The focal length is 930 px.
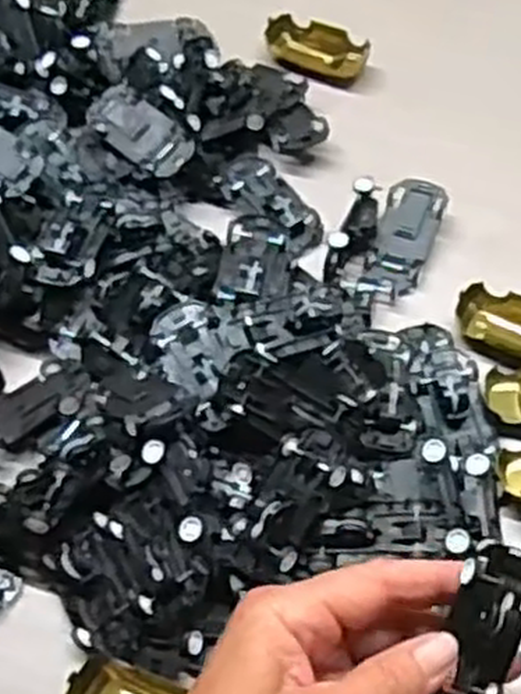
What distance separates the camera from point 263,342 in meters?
0.428

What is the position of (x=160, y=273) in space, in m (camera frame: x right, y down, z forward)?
(-0.046, -0.034, 0.457)

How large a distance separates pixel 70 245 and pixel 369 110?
0.198 m

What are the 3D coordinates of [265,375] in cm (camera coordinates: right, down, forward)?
(0.3, 1.3, 40.5)

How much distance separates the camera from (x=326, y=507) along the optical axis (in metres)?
0.368

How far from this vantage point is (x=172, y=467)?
385 millimetres

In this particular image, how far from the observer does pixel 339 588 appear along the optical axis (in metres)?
0.314

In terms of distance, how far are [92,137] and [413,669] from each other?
33.9 centimetres

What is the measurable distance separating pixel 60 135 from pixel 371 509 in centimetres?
26.5

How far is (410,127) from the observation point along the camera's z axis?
1.785 ft

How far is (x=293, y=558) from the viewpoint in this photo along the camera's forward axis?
36.4cm

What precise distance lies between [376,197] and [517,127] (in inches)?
4.47

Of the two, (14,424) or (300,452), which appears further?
(14,424)

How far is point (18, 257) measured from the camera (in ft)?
1.498

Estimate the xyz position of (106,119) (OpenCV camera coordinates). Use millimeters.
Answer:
(-79, -119, 518)

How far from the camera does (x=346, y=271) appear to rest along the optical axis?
0.483 metres

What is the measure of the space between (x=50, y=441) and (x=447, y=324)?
7.67 inches

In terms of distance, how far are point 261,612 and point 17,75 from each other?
0.351 metres

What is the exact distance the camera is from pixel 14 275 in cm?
46.0
